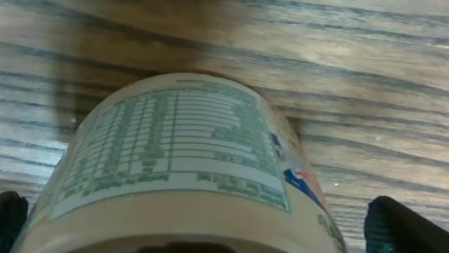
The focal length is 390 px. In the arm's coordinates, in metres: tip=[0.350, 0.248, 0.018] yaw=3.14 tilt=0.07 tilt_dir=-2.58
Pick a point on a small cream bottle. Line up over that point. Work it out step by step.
Small cream bottle: at (174, 145)
Going straight down, the gripper lands at: (202, 158)
Error right in the image ≈ -0.006 m
Error up in the image ≈ 0.027 m
Image right, in the arm's axes = (cos(yaw), sin(yaw)) = (cos(3.14), sin(3.14)) = (-1.000, 0.002)
Image up, in the arm's axes = (-sin(yaw), cos(yaw)) = (-0.002, -1.000)
Move = error right × image right + error up × image up = -0.006 × (-1.000, 0.002) + 0.027 × (-0.002, -1.000) = (0.006, -0.027) m
New position = tip + move = (0.350, 0.248) + (0.006, -0.027) = (0.356, 0.221) m
Length of the move = √(0.006² + (-0.027)²) = 0.028 m
Lined up already (within 0.02 m)? 0.028 ≥ 0.02, so no
